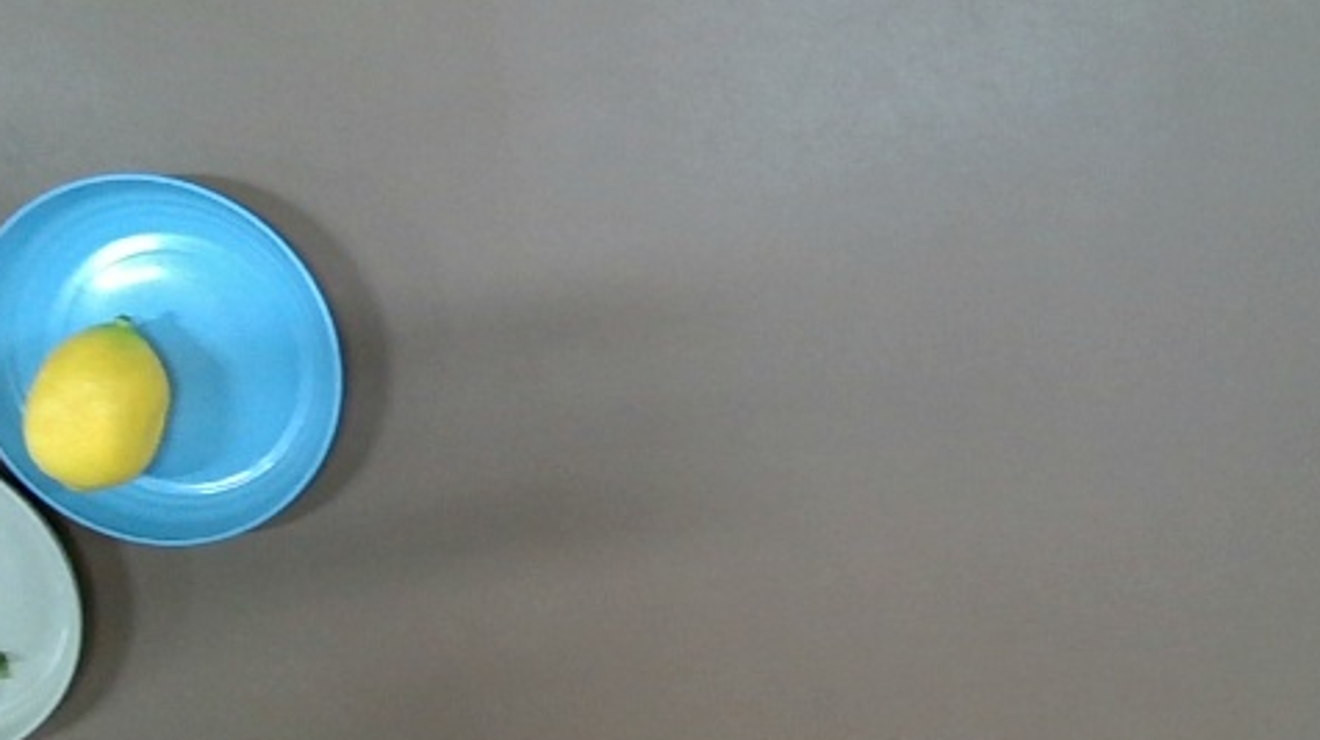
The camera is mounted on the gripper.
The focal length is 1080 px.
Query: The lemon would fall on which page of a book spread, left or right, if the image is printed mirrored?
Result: right
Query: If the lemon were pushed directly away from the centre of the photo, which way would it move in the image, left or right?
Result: left
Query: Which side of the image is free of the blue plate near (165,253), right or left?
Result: right
